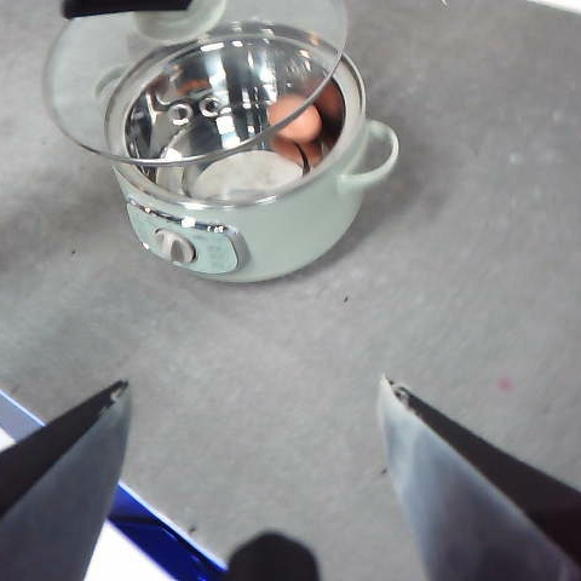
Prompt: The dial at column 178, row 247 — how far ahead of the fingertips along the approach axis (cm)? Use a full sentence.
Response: For the fingertips to be even with the dial at column 178, row 247, the arm must advance 33.5 centimeters.

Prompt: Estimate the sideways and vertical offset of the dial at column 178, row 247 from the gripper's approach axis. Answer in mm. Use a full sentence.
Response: Aligning the claw with the dial at column 178, row 247 in the tool frame takes 74 millimeters to the left and 64 millimeters down.

